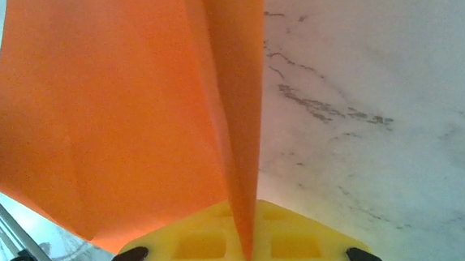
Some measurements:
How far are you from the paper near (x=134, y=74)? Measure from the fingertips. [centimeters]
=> The paper near (x=134, y=74) is 6.5 centimeters away.
